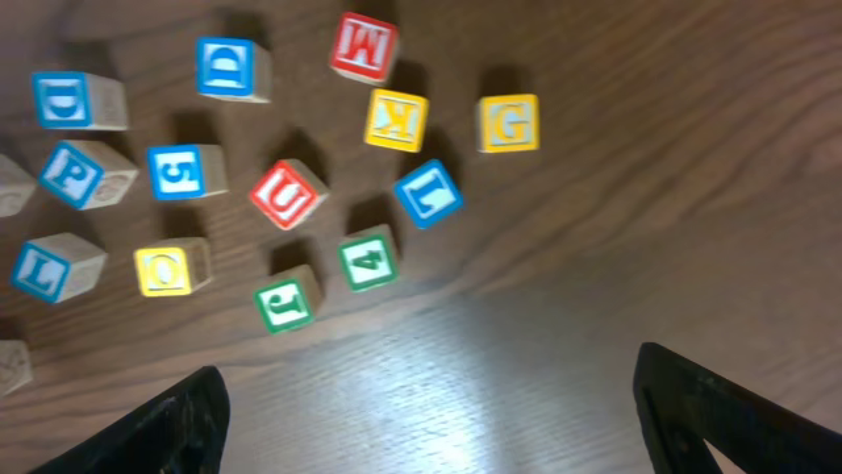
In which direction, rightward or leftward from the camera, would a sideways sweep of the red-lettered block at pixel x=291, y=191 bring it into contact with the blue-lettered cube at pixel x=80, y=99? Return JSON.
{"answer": "leftward"}
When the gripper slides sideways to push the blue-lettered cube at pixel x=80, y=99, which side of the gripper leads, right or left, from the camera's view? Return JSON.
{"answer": "left"}
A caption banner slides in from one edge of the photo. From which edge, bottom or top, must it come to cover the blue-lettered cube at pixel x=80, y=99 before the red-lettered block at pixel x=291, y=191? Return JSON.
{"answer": "top"}
